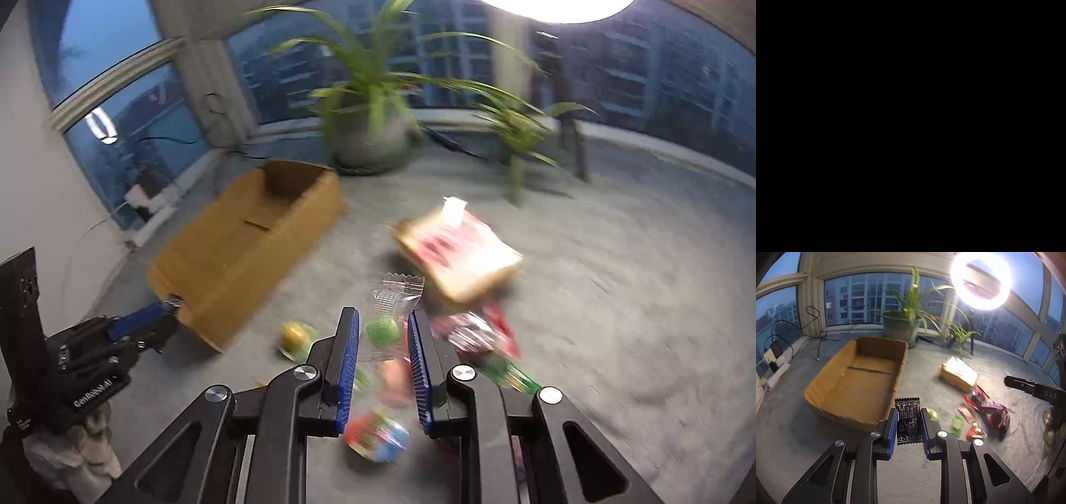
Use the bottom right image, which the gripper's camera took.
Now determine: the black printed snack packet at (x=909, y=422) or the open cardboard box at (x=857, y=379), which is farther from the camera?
The open cardboard box.
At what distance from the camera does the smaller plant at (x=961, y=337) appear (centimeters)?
41.4cm.
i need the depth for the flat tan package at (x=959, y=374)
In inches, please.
12.4in.
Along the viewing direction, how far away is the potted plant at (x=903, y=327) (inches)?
14.7in.
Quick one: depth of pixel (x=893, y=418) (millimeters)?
102mm.
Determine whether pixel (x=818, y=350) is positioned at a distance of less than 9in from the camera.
No.
